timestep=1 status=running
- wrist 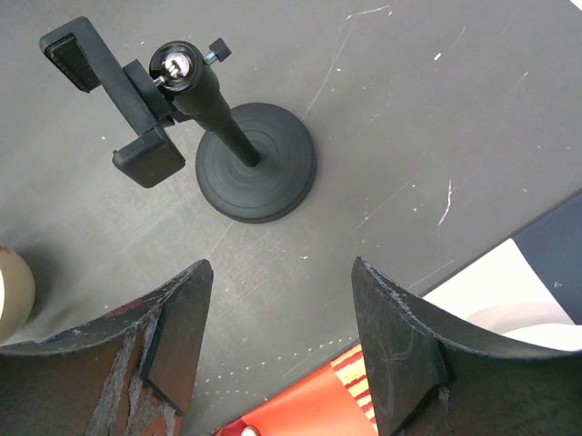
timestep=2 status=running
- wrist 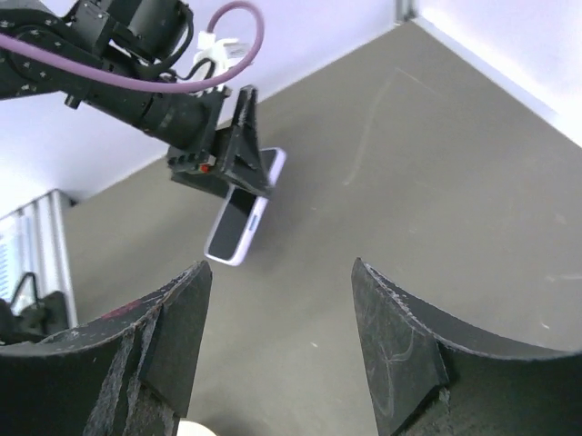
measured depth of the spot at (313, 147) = 550mm
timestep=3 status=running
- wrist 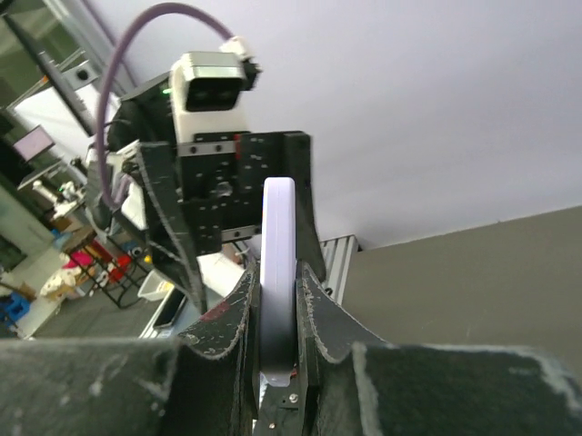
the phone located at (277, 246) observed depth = 126mm
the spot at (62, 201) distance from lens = 3144mm
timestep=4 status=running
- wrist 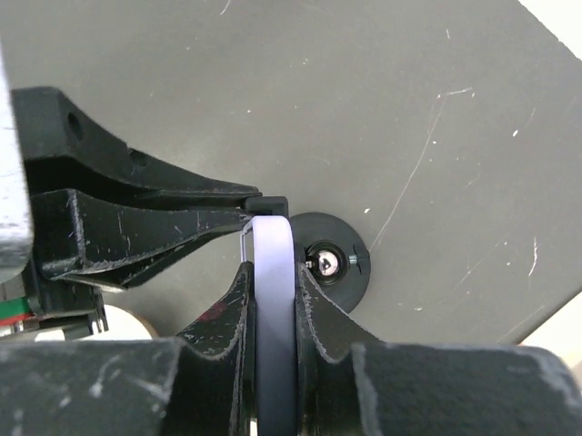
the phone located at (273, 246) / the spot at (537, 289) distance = 372mm
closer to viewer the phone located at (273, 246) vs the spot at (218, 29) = the phone located at (273, 246)
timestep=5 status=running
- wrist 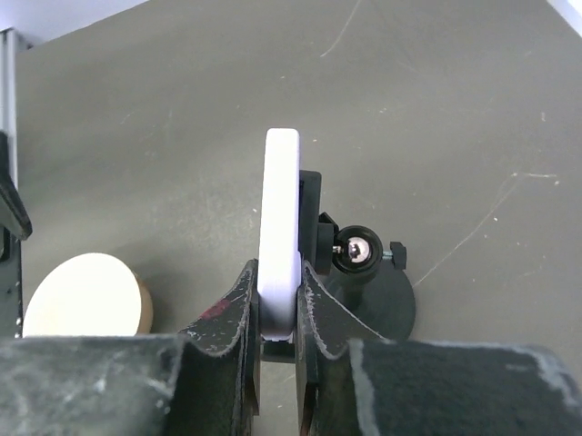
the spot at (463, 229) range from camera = 350mm
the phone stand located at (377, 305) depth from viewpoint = 322mm
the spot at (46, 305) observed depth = 335mm
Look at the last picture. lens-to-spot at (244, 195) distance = 403mm
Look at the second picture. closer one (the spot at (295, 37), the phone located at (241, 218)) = the phone located at (241, 218)
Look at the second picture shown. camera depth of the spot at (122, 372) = 70mm
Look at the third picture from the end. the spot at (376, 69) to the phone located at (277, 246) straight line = 568mm
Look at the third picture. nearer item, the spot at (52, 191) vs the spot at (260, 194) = the spot at (260, 194)
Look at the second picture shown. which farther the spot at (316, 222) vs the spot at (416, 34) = the spot at (416, 34)
